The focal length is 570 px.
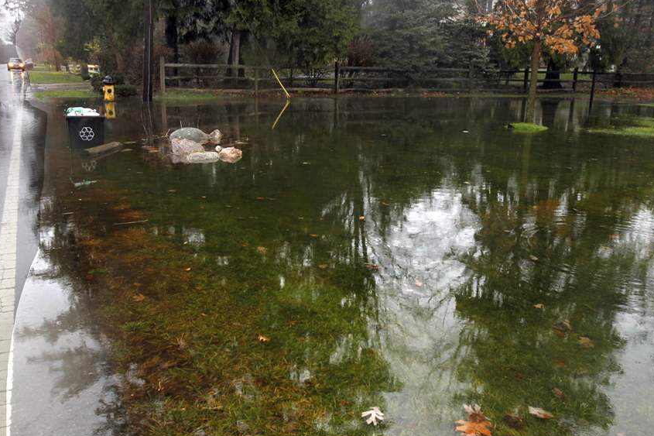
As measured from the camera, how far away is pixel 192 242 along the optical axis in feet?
20.1

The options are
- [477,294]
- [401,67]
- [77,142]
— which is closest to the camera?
[477,294]

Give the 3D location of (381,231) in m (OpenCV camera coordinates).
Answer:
(0.63, 0.16, 6.72)

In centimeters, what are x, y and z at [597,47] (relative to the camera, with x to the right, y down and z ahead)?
(1692, -1065, 3621)

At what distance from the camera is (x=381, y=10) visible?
106ft

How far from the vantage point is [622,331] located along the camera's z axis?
4379 mm

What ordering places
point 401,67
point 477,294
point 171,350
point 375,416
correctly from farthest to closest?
point 401,67
point 477,294
point 171,350
point 375,416

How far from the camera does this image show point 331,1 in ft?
86.6

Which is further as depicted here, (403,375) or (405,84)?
(405,84)

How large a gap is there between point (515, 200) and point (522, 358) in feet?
15.6

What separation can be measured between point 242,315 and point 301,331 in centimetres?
52

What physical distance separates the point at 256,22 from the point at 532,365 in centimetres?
2380

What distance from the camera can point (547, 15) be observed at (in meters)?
15.4

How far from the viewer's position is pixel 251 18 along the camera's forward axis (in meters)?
25.2

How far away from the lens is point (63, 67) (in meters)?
77.5

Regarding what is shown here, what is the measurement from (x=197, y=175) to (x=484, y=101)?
2379 cm

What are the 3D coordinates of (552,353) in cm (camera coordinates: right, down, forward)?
(156, 94, 403)

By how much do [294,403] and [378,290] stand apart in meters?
1.86

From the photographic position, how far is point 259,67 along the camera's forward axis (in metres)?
29.7

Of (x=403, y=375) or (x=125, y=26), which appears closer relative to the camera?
(x=403, y=375)

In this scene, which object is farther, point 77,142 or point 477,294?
point 77,142

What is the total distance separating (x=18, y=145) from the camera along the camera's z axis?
1237cm

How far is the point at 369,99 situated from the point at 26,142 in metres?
20.1
